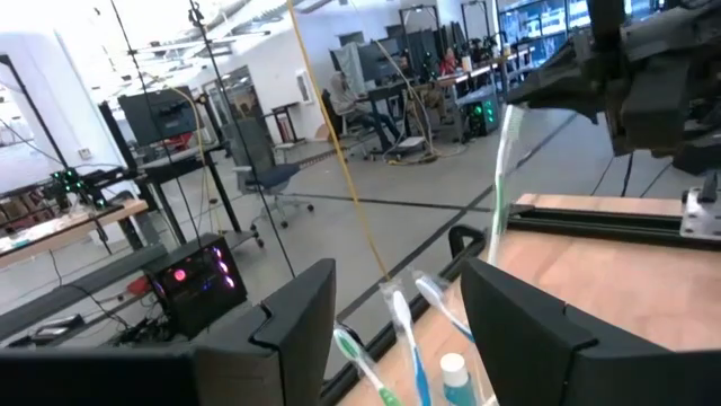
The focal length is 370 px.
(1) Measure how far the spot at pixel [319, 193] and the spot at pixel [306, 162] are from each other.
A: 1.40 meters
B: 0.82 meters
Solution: A: 1.40 meters
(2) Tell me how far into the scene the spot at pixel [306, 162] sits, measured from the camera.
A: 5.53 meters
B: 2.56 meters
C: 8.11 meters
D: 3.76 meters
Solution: A: 5.53 meters
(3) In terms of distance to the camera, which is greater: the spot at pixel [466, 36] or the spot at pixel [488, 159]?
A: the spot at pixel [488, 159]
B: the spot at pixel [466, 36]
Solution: B: the spot at pixel [466, 36]
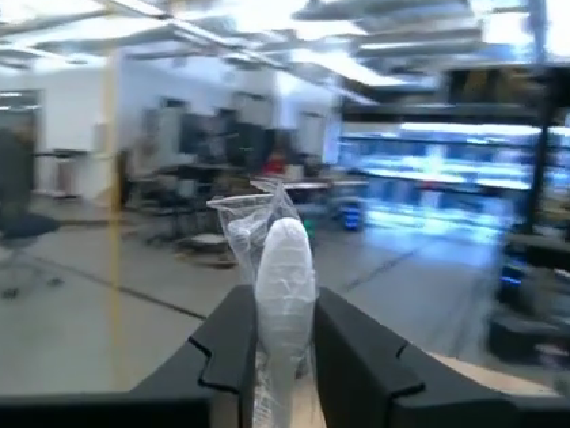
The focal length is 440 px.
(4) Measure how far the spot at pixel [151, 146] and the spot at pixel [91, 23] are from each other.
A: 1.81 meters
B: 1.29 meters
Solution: A: 1.81 meters
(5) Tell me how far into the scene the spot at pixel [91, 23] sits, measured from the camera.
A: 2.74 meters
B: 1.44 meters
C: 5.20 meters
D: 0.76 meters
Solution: C: 5.20 meters
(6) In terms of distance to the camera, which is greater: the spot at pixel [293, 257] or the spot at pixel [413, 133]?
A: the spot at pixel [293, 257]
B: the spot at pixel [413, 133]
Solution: B: the spot at pixel [413, 133]
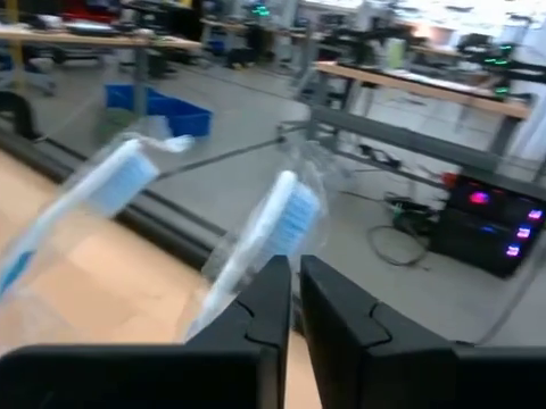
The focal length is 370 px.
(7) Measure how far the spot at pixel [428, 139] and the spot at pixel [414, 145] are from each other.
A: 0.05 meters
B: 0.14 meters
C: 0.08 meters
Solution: C: 0.08 meters
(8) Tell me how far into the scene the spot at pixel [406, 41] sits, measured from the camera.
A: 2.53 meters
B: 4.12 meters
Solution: A: 2.53 meters
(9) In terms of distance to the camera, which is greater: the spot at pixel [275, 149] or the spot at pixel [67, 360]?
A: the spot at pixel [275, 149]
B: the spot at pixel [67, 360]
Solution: A: the spot at pixel [275, 149]
